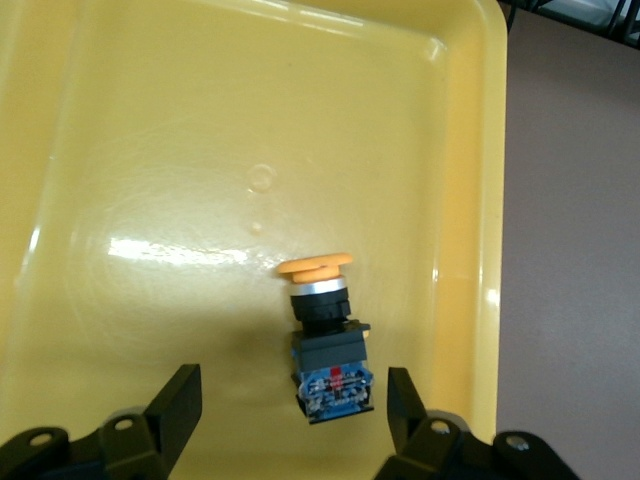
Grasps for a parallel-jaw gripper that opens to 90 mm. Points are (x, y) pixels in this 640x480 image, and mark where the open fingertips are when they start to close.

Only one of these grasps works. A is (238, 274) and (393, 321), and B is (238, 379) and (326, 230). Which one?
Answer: A

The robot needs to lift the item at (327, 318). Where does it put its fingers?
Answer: [[268, 342], [378, 322]]

